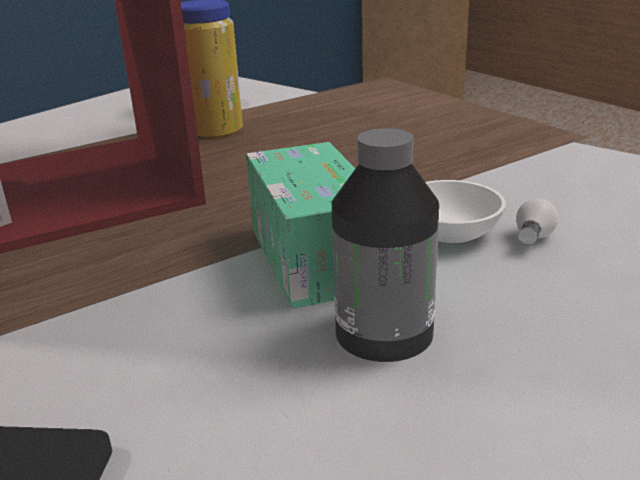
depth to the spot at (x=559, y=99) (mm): 3732
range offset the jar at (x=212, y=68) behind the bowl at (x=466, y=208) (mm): 163
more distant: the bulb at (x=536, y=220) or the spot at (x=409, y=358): bulb at (x=536, y=220)
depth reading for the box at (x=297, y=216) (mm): 427
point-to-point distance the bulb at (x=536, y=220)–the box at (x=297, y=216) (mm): 192
